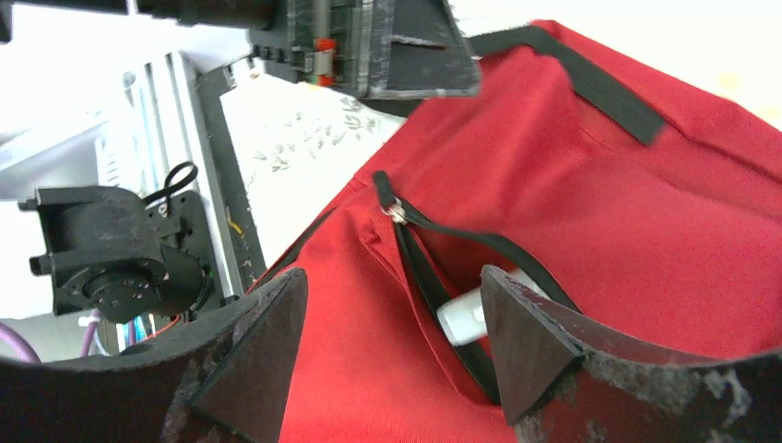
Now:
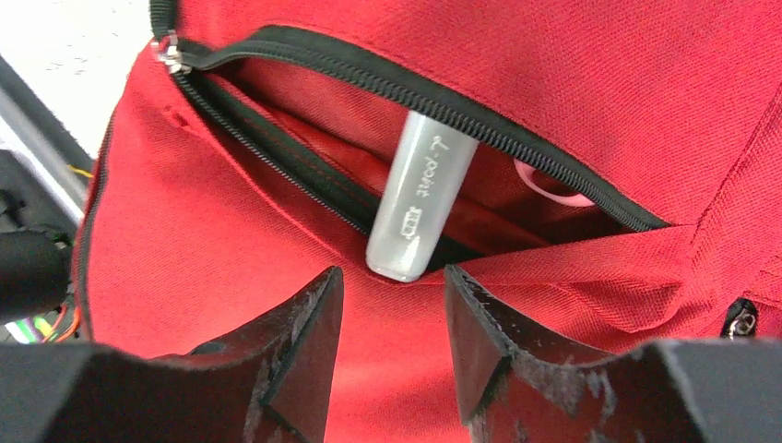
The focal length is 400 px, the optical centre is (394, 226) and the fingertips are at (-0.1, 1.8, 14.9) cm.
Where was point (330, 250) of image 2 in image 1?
[439, 364]
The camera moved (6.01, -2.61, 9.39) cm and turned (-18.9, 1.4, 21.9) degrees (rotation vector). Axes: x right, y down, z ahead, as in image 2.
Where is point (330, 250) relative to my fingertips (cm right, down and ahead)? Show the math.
Match in image 1: (439, 364)
Lens distortion: small
With the camera's turn undone = (439, 364) rotated by (18.9, -1.4, -21.9) degrees = (449, 207)
Shift in x = 449 − 330 = 119 px
Pixels from centre = 449 − 394 = 55 px
Depth = (focal length × move right − pixels from centre × move ahead) / shift = (400 × 6.01 − 55 × 9.39) / 119 = (2404 − 516.45) / 119 = 1887.55 / 119 = 15.9 cm
Right of the camera = (x − centre x) × depth / focal length = (330 − 394) × 15.9 / 400 = -2.5 cm
Down from the camera = (y − centre y) × depth / focal length = (250 − 226) × 15.9 / 400 = 1.0 cm
From the fingertips = (right, down, depth) − fingertips = (-2.5, 1.0, 15.9) − (-0.1, 1.8, 14.9) = (-2.4, -0.8, 1.0) cm
Is that point where the fingertips would close? maybe
